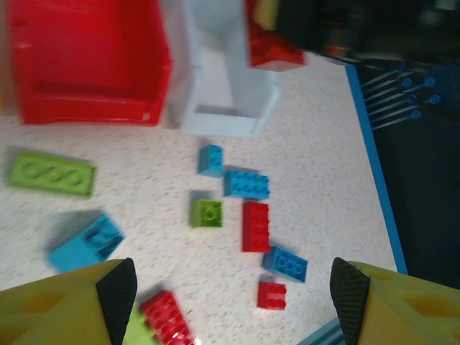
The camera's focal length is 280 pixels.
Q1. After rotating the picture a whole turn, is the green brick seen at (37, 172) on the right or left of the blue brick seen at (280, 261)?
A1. Left

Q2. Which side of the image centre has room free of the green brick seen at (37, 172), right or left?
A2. Right

